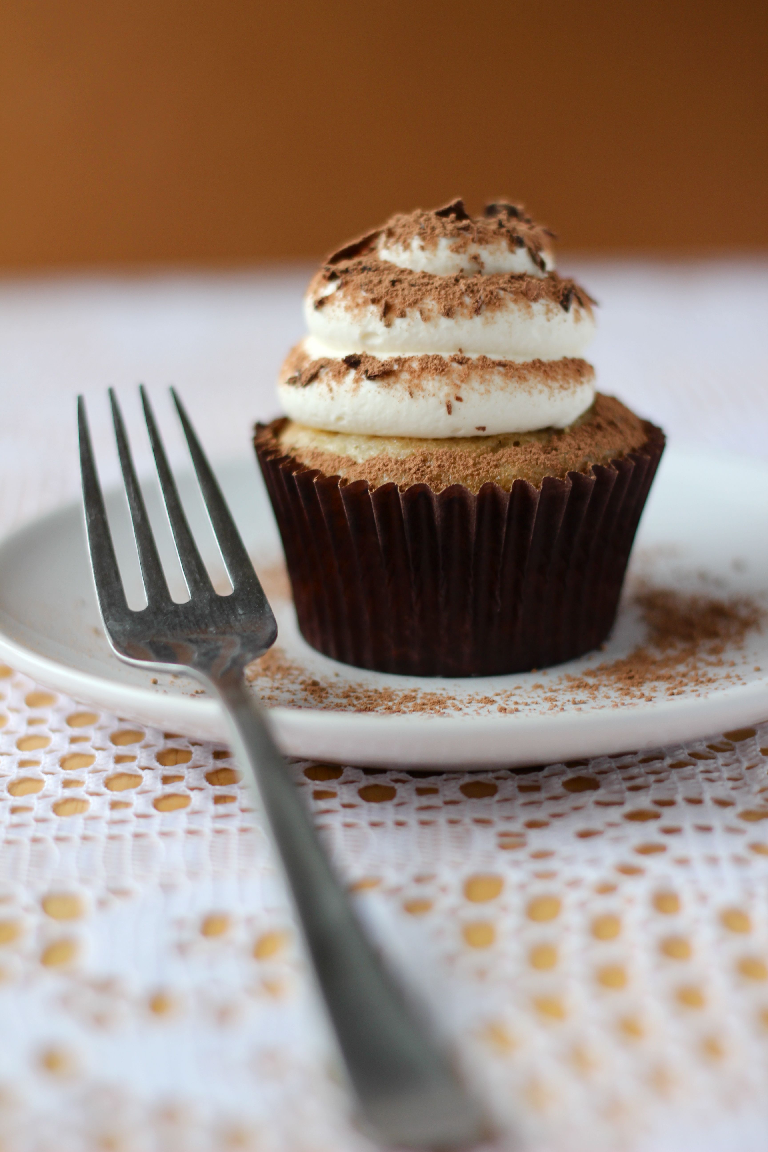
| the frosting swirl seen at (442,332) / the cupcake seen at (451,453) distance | 2.0 cm |
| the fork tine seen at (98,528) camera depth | 25.4 cm |
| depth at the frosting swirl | 25.9 cm |
